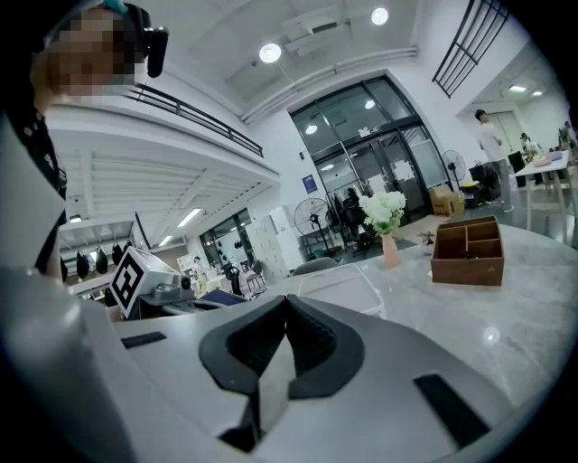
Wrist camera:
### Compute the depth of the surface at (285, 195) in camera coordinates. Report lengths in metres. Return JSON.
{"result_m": 3.77}

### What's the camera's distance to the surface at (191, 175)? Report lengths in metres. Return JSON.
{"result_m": 2.19}

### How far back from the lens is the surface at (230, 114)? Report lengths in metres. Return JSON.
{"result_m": 3.11}

